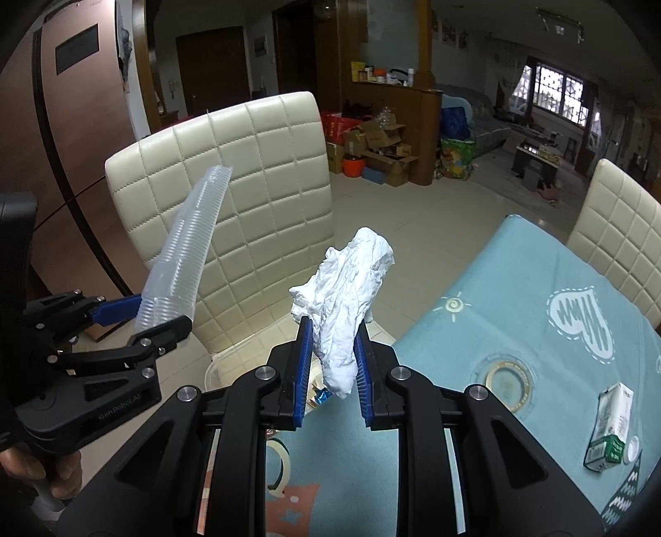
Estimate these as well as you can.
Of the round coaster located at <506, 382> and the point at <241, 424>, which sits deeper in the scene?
round coaster located at <506, 382>
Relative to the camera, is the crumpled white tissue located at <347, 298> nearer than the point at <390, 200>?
Yes.
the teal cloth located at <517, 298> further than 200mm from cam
Yes.
